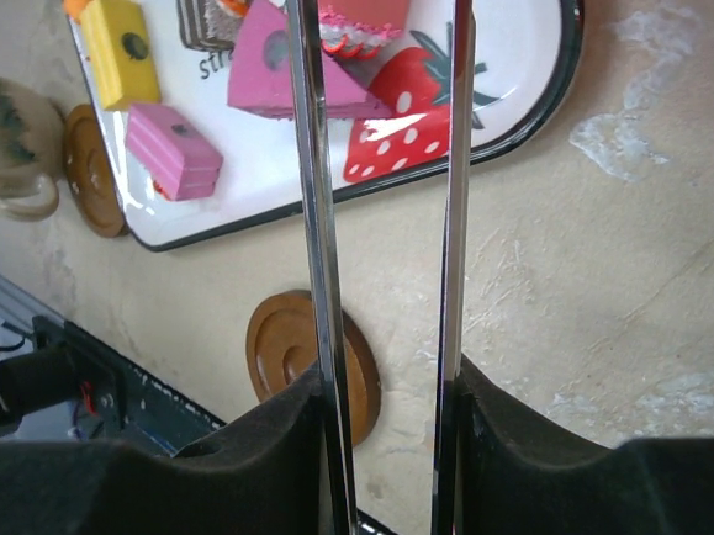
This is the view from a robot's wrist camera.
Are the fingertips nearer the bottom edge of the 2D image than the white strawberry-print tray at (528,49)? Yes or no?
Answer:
Yes.
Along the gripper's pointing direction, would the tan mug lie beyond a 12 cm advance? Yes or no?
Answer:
yes
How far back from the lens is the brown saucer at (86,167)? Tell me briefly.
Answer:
41.7 cm or so.
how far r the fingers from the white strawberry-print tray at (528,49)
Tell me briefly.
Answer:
13.2 cm away.
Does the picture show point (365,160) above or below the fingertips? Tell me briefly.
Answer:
Point (365,160) appears above the fingertips in the picture.
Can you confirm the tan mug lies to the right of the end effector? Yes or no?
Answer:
no
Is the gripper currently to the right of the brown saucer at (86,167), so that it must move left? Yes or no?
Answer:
yes
